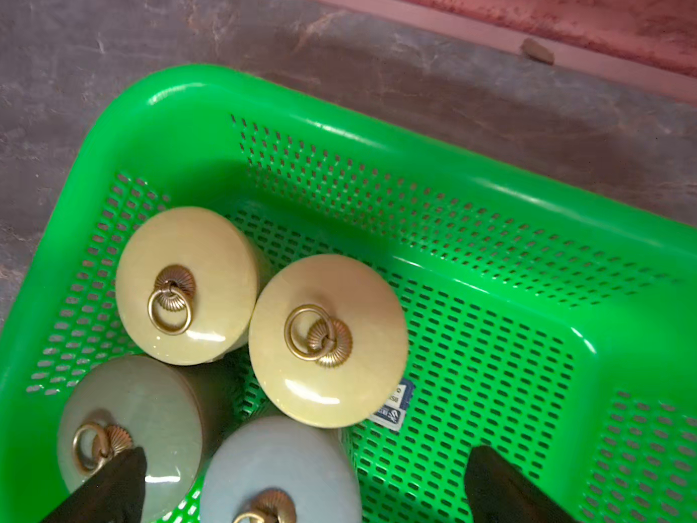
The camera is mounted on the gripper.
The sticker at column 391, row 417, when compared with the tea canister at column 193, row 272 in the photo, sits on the right.
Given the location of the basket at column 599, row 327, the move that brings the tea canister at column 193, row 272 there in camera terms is 25.1 cm right, 3.3 cm down and 4.3 cm forward.
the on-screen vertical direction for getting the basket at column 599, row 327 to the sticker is down
